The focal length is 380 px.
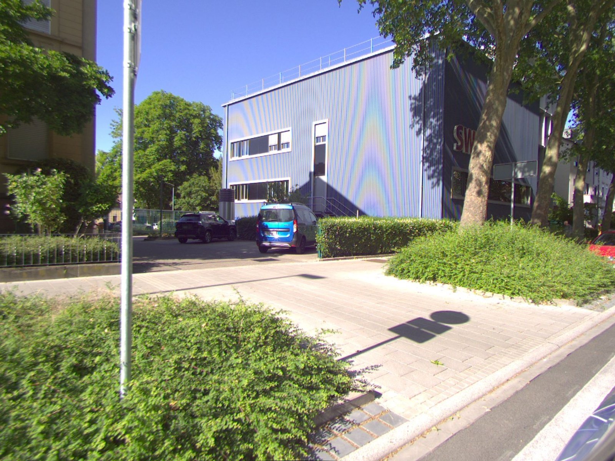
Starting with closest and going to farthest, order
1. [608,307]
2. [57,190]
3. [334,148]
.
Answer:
1. [608,307]
2. [57,190]
3. [334,148]

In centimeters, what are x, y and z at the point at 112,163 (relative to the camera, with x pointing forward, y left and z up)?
(4804, 2500, 823)

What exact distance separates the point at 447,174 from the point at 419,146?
7.80 ft

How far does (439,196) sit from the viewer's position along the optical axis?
22.9 meters

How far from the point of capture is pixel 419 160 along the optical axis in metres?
23.7

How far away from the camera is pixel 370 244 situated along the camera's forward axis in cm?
1352

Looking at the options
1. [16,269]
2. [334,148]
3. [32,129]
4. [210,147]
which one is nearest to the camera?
[16,269]

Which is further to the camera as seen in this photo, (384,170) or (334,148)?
(334,148)

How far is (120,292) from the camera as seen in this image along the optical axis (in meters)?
6.20

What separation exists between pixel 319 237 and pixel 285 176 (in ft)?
66.9

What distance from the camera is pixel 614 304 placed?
298 inches

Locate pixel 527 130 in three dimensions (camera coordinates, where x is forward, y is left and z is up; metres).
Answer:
(31.31, -17.75, 7.81)

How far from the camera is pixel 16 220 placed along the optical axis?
856 centimetres

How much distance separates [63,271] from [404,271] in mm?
7430

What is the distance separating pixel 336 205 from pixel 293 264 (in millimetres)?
16143

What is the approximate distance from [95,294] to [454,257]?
24.1 feet

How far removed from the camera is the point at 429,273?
352 inches

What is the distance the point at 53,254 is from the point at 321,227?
23.8 feet

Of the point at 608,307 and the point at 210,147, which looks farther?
the point at 210,147

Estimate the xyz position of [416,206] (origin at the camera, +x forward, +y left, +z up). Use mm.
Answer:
(23833, -6749, 1404)

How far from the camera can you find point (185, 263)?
992 cm

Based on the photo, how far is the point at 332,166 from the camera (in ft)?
92.8

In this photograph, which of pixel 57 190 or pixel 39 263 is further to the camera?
pixel 57 190
